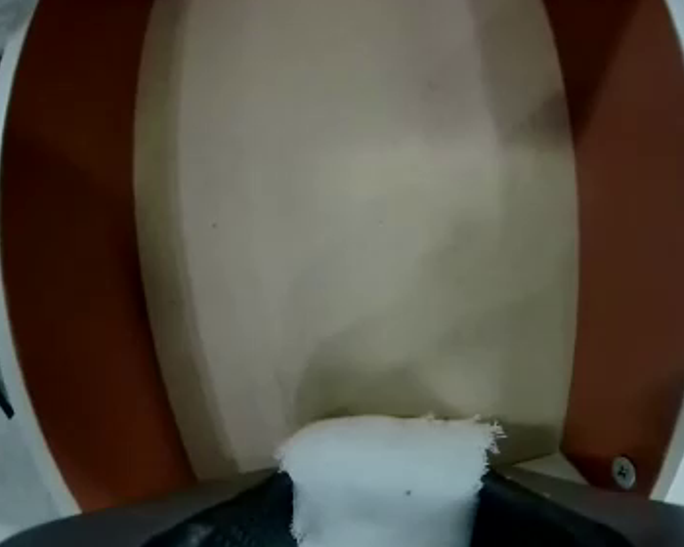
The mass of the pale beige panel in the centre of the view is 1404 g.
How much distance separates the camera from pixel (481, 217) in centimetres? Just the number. 9.7
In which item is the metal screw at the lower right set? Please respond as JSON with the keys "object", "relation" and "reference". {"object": "screw", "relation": "in", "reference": "reddish-brown side panel"}
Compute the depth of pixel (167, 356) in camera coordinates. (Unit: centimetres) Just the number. 11.1
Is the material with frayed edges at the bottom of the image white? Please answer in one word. Yes
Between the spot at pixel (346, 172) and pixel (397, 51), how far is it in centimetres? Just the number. 5.2
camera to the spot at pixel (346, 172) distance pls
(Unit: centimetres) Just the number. 10.1
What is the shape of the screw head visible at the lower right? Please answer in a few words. Round
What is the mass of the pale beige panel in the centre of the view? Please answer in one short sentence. The mass of the pale beige panel is 1404 g.
